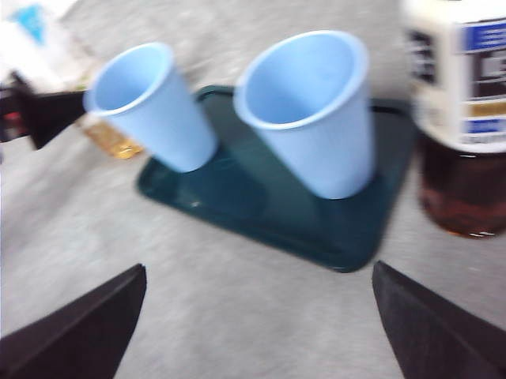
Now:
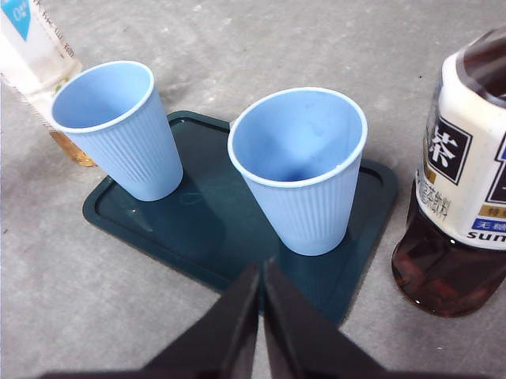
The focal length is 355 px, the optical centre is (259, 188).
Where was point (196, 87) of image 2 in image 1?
[219, 61]
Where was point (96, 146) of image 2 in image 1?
[131, 124]
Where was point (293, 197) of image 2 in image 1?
[304, 136]
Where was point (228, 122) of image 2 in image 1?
hidden
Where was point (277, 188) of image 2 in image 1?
[286, 130]
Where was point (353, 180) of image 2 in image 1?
[362, 114]
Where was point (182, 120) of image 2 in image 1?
[209, 94]
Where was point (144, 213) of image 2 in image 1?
[185, 182]
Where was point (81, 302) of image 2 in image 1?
[143, 264]
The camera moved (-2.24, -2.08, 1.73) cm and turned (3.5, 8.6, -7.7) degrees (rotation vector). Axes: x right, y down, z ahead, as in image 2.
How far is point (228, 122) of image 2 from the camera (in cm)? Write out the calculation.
In image 1: hidden, so can't triangulate
Depth by eye ≈ 39.0 cm
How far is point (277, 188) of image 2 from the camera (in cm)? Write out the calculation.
In image 1: (286, 130)
Lens distortion: small
With the camera's turn undone = (286, 130) rotated by (-3.5, -8.6, 7.7) degrees = (239, 153)
Parallax in x = 239 − 277 = -38 px
Pixels from centre = 239 − 259 = -20 px
Depth = (focal length × move right − pixels from centre × move ahead) ÷ parallax = (355 × (-2.24) − (-20) × 1.73) ÷ (-38) = (-795.2 − (-34.6)) ÷ (-38) = -760.6 ÷ (-38) = 20.0 cm
